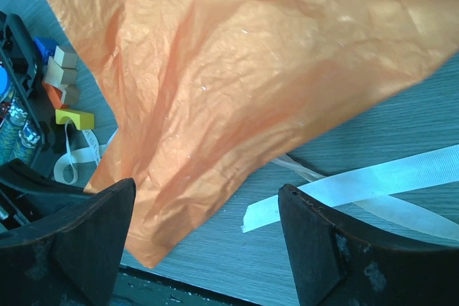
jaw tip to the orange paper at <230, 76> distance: 10.5 centimetres
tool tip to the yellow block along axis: 23.1 centimetres
